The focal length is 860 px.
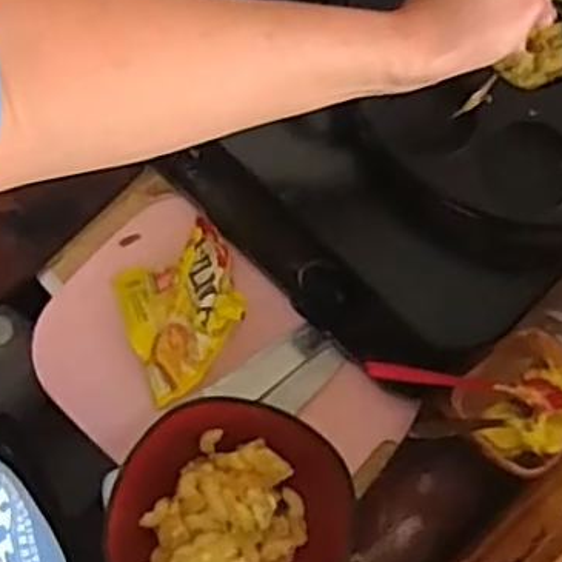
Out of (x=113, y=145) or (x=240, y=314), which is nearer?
(x=113, y=145)

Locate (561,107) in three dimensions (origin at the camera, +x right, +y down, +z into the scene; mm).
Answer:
(203, -126, 619)

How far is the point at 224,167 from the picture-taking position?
72.3 cm

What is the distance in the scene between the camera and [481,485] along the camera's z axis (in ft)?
2.20

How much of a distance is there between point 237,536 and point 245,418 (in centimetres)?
7.9

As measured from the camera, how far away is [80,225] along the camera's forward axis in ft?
2.54

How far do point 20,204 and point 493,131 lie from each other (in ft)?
1.34

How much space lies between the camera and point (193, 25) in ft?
1.44

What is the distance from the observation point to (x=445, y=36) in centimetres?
48.5

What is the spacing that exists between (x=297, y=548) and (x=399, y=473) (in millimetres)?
124

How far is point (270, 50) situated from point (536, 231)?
252mm

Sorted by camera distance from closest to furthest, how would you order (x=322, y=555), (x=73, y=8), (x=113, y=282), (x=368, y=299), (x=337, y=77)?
(x=73, y=8), (x=337, y=77), (x=322, y=555), (x=368, y=299), (x=113, y=282)

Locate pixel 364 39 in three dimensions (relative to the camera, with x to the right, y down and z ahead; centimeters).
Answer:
(4.6, -13.2, 47.2)

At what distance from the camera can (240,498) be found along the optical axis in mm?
585

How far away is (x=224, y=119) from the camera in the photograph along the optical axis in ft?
1.54

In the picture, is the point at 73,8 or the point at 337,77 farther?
the point at 337,77

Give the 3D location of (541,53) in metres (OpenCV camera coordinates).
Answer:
(0.190, -0.166, 0.625)

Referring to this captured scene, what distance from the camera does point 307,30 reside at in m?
0.46

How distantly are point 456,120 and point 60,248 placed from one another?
1.189 feet

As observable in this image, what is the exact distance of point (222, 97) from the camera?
18.05 inches

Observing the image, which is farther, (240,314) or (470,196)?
(240,314)

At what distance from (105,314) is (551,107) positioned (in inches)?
15.90

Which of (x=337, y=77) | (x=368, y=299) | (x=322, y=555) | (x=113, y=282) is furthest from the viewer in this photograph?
(x=113, y=282)
